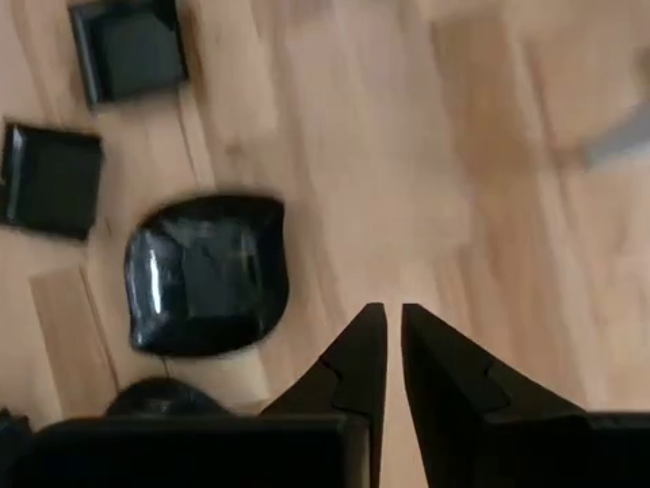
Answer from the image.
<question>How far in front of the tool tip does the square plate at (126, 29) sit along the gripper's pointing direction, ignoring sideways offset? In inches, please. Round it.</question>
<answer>I'd say 7in.</answer>
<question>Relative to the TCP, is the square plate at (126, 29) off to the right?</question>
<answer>no</answer>
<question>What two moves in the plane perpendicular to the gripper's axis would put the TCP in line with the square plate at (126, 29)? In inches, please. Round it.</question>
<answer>Go 6in to the left and 3in up.</answer>
